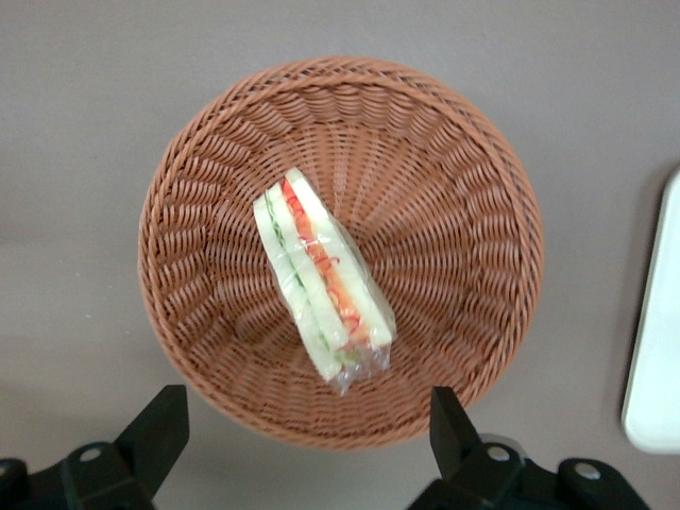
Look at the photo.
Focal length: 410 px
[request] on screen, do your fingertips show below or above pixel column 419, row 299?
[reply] below
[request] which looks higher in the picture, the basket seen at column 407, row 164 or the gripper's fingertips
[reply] the basket seen at column 407, row 164
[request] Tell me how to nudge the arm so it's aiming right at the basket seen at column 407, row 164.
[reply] 6.4 centimetres right; 10.0 centimetres up
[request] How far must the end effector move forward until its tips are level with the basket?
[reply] 17.8 centimetres
